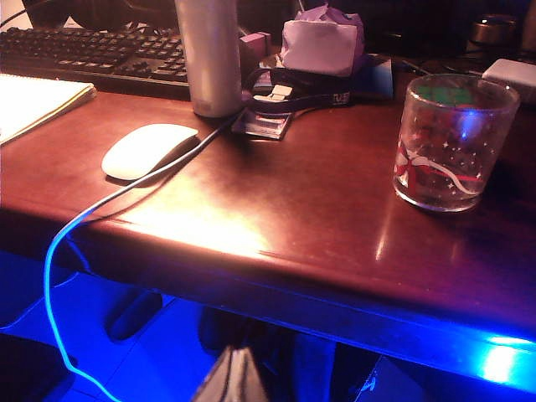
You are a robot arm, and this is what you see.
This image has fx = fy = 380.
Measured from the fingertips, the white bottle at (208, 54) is 39.8 cm away.
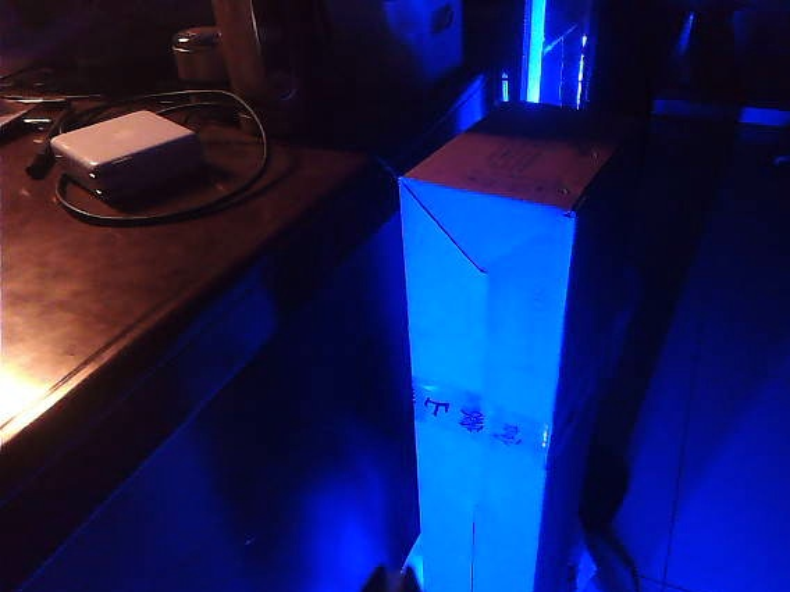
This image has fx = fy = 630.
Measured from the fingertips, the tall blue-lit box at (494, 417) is 37.2 cm away.
